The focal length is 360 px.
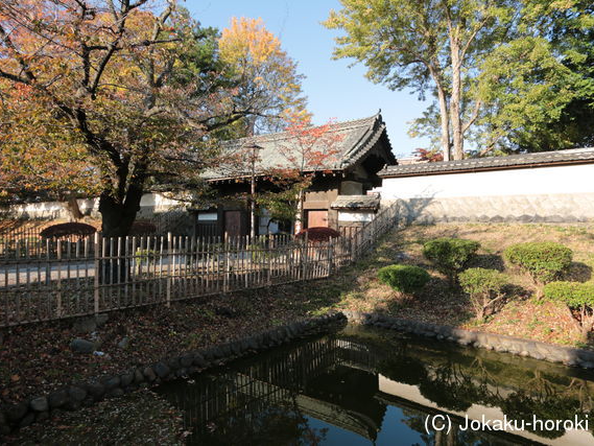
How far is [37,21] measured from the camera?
188 inches

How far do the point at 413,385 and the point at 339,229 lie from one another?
986 centimetres

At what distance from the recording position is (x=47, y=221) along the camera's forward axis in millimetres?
24385

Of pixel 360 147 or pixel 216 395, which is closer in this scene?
pixel 216 395

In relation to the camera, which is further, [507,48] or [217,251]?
[507,48]

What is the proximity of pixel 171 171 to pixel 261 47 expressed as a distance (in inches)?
829

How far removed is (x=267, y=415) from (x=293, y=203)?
11239 mm

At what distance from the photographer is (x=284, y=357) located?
24.0 ft

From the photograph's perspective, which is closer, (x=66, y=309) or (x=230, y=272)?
(x=66, y=309)

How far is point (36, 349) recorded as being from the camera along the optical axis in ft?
17.1

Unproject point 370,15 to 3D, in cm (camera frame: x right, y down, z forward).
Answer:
(401, -1147, 1990)

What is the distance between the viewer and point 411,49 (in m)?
21.7

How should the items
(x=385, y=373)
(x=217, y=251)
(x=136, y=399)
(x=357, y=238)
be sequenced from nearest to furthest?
(x=136, y=399)
(x=385, y=373)
(x=217, y=251)
(x=357, y=238)

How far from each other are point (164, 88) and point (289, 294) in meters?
6.27

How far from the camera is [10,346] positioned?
506 centimetres

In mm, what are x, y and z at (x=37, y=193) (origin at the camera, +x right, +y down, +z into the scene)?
(-7718, -868, 10378)

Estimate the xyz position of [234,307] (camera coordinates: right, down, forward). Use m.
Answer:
(-1.51, 2.02, 8.53)

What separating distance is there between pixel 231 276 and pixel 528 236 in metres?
9.99

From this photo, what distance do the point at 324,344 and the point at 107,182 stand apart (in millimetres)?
5937

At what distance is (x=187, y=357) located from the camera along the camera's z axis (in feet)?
20.5

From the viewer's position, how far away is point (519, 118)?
55.8 feet

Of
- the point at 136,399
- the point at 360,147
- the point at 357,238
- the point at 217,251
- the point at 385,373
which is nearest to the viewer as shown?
the point at 136,399

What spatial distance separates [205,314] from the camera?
7706mm
